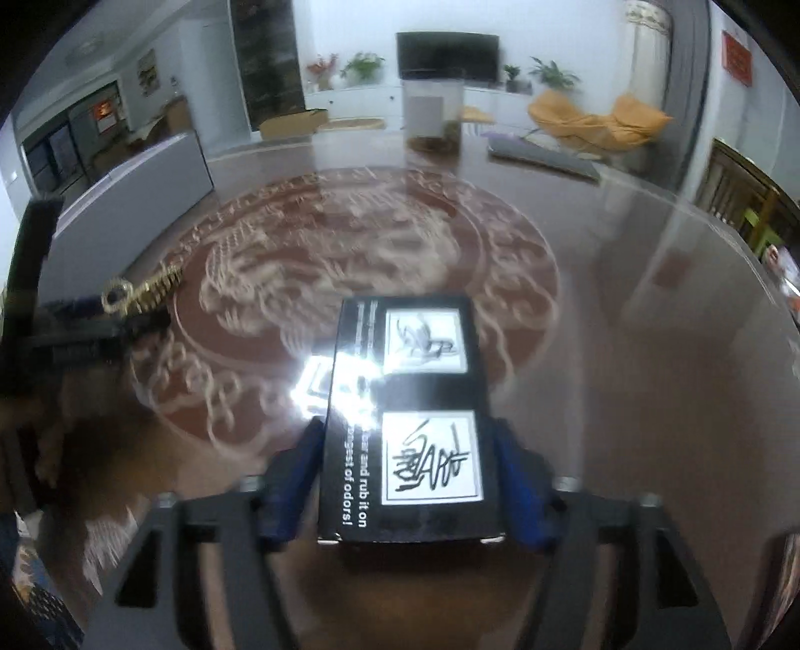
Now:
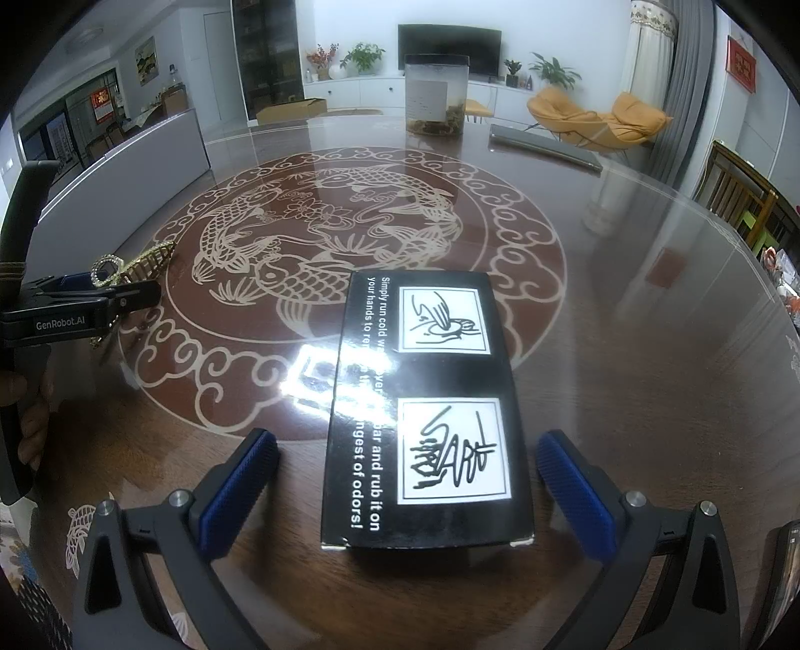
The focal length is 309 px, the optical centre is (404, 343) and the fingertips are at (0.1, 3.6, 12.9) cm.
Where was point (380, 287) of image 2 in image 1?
[369, 313]
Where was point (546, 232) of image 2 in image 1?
[541, 250]
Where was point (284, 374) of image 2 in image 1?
[287, 397]
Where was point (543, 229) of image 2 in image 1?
[538, 248]
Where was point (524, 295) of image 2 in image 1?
[516, 316]
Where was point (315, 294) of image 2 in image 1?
[317, 321]
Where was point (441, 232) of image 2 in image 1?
[437, 256]
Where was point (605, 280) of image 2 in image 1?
[600, 299]
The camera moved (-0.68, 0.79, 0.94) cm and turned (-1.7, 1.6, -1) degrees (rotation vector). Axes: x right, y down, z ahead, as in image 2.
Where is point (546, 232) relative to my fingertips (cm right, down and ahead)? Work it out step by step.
Match in image 1: (541, 250)
Lens distortion: too large to triangulate
Estimated depth: about 20.2 cm
Right of the camera: about 10.6 cm
Down from the camera: about -8.3 cm
From the fingertips = (right, down, depth) - fingertips = (10.6, -8.3, 20.2) - (0.1, 3.6, 12.9) = (10.5, -11.9, 7.3) cm
Would the fingertips close on that exact spot? no
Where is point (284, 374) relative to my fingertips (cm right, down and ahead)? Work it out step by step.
Match in image 1: (287, 397)
Lens distortion: too large to triangulate
Estimated depth: about 13.3 cm
Right of the camera: about -5.5 cm
Down from the camera: about 1.4 cm
From the fingertips = (right, down, depth) - fingertips = (-5.5, 1.4, 13.3) - (0.1, 3.6, 12.9) = (-5.6, -2.2, 0.4) cm
Would the fingertips close on that exact spot? no
